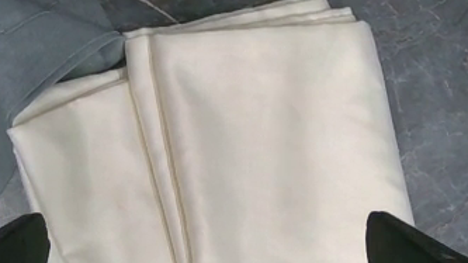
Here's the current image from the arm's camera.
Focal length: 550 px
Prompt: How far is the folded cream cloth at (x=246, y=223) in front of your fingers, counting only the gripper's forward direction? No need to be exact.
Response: About 9 cm.

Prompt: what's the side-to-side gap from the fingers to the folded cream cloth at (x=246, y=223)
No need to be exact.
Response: Right 2 cm.

